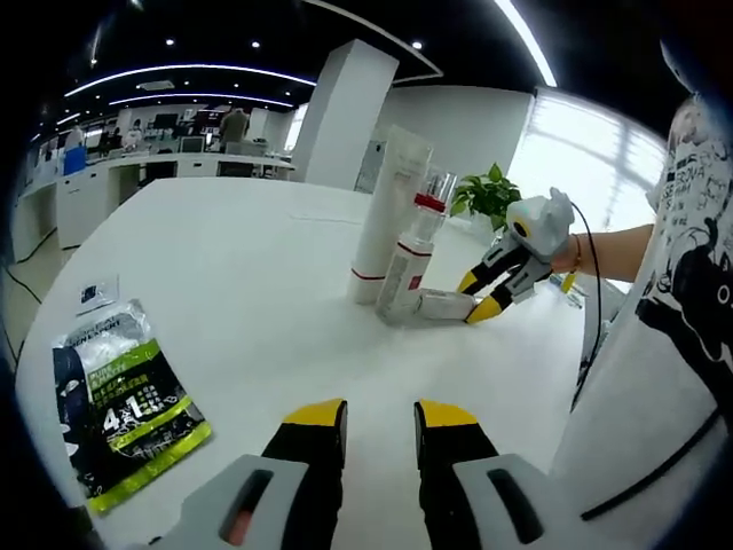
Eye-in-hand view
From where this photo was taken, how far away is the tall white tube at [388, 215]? 22.3 cm
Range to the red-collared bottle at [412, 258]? 21.5 cm
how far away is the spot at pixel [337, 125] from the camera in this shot 218.5 cm
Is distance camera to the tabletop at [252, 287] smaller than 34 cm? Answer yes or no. yes
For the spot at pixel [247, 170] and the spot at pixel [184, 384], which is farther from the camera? the spot at pixel [247, 170]
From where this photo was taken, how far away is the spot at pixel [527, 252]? 27.8 cm
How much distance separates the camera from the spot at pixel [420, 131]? 263.1 cm
